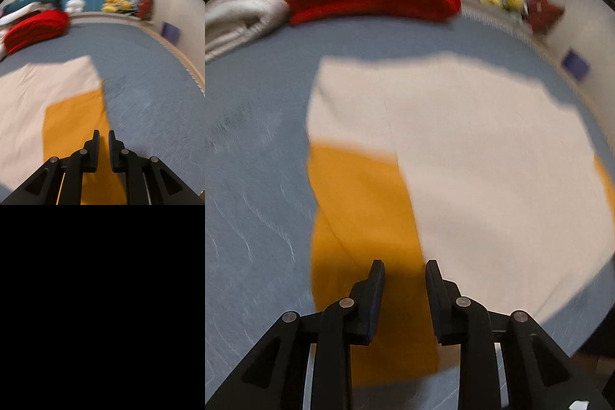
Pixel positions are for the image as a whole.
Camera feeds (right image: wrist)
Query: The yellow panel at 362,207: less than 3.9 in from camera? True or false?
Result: false
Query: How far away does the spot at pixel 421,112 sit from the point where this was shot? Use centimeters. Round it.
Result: 19 cm
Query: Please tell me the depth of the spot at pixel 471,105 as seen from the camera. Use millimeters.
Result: 222 mm
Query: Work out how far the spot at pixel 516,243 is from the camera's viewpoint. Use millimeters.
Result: 152 mm
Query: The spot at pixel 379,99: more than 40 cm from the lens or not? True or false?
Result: false
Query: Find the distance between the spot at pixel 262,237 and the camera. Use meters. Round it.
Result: 0.13 m
